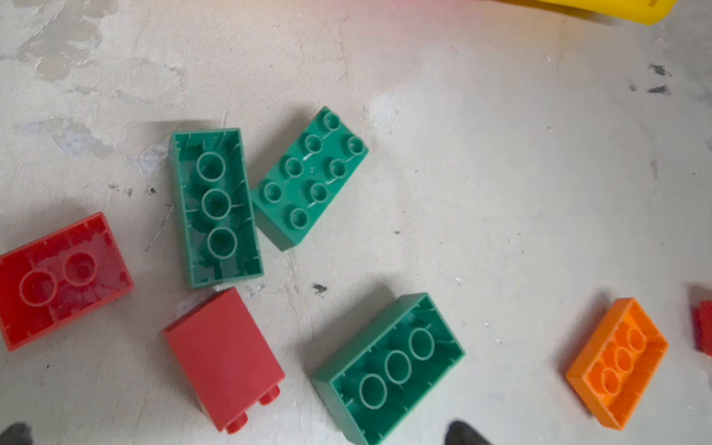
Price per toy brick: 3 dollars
[request] How far away from the viewer does the red lego at pixel column 223, row 357 sit?
[reply] 6.1 inches
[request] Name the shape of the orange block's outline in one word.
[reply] Rectangular
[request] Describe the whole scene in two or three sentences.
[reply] Several plastic toy bricks in green, red and orange are scattered over a pale, worn surface with scuffs and dark specks. Some lie with their hollow undersides facing up, while one green brick shows its studs. Part of a yellow object is visible at the top right edge.
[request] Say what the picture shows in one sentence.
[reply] The picture shows colourful plastic toy bricks spread out on a scuffed, light-coloured surface.
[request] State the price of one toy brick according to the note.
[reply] One toy brick costs 3 dollars.
[request] Find the distance between the green lego at pixel column 386, row 369 and the camera.
[reply] 7.9 inches
